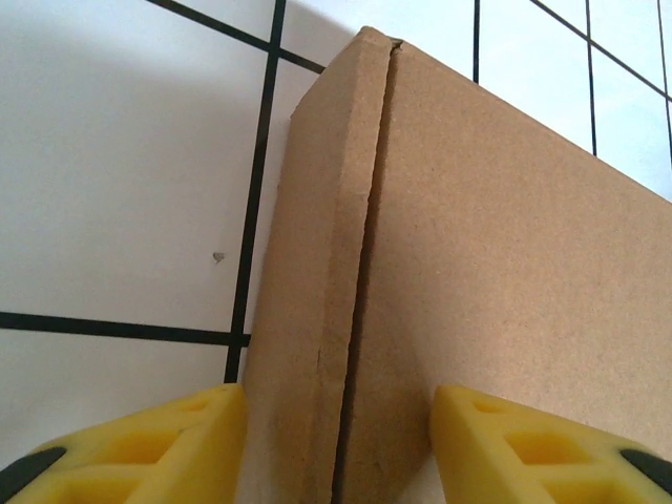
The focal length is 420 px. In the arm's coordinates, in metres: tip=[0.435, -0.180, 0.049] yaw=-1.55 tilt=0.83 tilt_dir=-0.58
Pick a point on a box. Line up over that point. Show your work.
Box: at (452, 246)
Spot straight below the gripper: (340, 405)
Gap right in the image ~ 0.027 m
Gap up in the image ~ 0.037 m
Image right, in the arm's axes = (cos(yaw), sin(yaw)) = (cos(-1.55), sin(-1.55)) = (0.021, -1.000)
Image up, in the arm's axes = (-sin(yaw), cos(yaw)) = (1.000, 0.021)
Move = gap right * image right + gap up * image up = 0.027 * (0.021, -1.000) + 0.037 * (1.000, 0.021) = (0.038, -0.026) m
New position = tip + move = (0.435, -0.180) + (0.038, -0.026) = (0.473, -0.206) m
Distance to move = sqrt(0.038**2 + (-0.026)**2) = 0.046 m
Lined up to begin with (within 0.02 m)? 0.046 >= 0.02, so no
